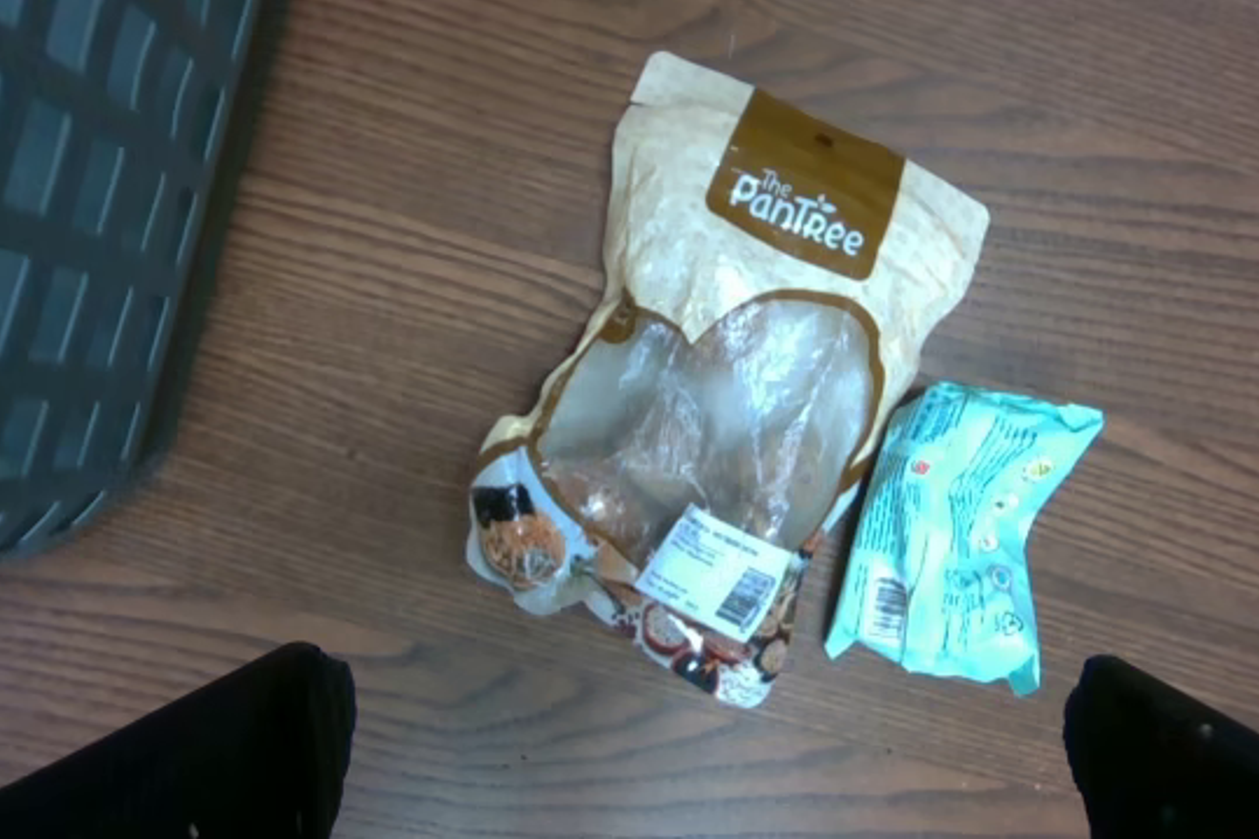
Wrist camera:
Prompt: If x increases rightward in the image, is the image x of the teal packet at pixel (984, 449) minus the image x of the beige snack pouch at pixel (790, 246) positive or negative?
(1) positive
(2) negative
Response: (1) positive

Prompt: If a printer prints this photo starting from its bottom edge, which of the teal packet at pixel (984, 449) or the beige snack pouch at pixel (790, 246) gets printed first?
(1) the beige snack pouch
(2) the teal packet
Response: (2) the teal packet

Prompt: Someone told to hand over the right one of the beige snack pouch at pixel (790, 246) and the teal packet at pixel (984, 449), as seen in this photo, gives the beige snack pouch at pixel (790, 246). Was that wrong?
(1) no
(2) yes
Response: (2) yes

